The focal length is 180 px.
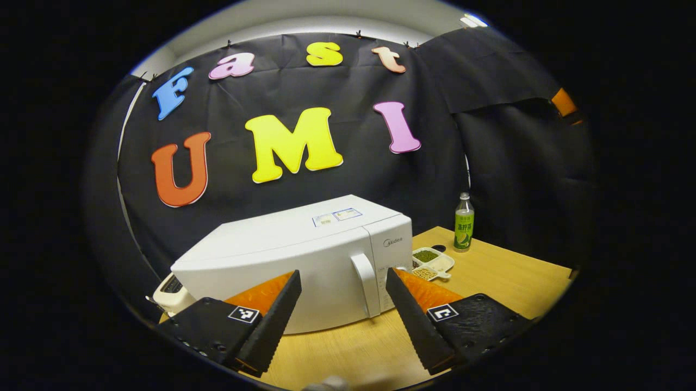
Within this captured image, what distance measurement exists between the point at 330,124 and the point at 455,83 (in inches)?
31.35

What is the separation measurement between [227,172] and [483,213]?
1.181m

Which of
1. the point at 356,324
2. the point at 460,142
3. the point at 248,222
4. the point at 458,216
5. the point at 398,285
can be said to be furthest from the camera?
the point at 460,142

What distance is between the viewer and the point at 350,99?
61.7cm

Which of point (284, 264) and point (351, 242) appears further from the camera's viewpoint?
point (351, 242)

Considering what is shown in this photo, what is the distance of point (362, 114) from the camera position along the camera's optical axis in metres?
0.640

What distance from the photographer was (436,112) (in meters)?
0.693

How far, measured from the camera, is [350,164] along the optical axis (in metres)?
0.638

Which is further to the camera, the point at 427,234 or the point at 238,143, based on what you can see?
the point at 427,234

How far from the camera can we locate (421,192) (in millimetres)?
726

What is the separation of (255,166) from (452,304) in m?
0.621

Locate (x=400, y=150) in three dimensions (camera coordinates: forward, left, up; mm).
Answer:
(690, -228, 235)

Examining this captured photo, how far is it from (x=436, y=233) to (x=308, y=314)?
1.801 ft

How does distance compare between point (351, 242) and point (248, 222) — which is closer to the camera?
point (351, 242)

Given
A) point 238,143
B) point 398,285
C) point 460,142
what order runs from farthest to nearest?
1. point 460,142
2. point 238,143
3. point 398,285

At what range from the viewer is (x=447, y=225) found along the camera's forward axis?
77.3 centimetres

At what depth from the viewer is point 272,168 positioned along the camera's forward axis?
54.8cm

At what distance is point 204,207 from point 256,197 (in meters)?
0.204

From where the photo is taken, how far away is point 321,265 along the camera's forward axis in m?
0.203

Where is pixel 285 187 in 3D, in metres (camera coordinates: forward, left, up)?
(0.571, 0.211, 0.043)

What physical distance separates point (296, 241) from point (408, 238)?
160mm

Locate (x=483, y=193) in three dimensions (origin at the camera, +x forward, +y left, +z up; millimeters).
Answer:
(706, -711, 33)

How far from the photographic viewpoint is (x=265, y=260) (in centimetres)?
18.0
